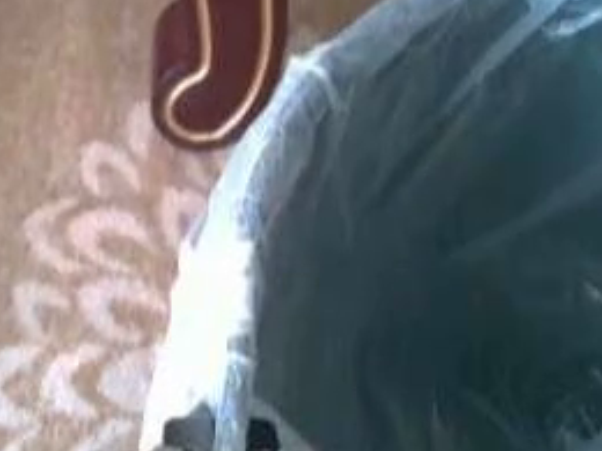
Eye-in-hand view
<question>How far from the camera would you say the spot at 114,396 is?</question>
<answer>0.53 meters</answer>
<question>Measure the spot at 214,47 to the spot at 114,396, straight line.</question>
<answer>0.20 meters</answer>
<question>Let me know the depth of the spot at 244,54.</question>
<answer>0.55 meters</answer>
<question>What's the depth to the spot at 28,21?</question>
<answer>0.68 meters</answer>
<question>Find out if the spot at 186,26 is farther than 1 meter from the camera</question>
<answer>no</answer>
